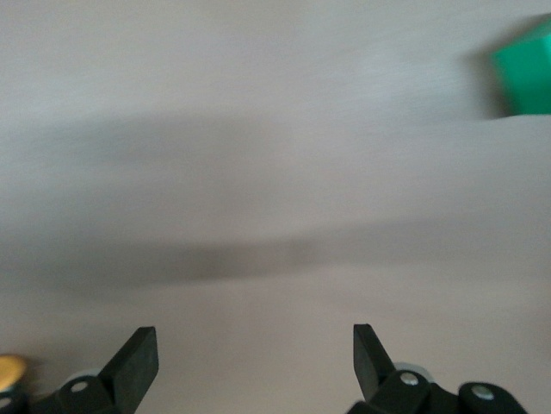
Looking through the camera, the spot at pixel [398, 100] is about 23 cm away.
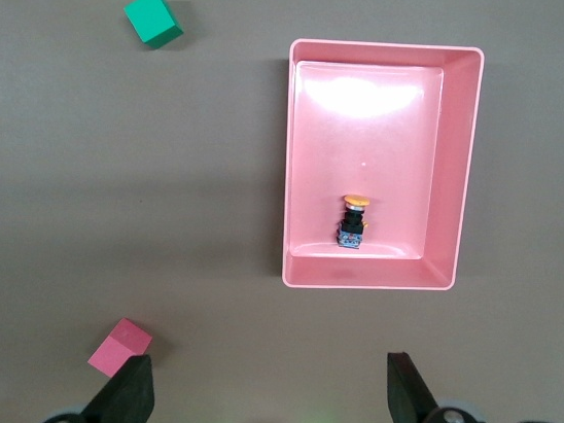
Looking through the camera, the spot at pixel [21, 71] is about 58 cm away.
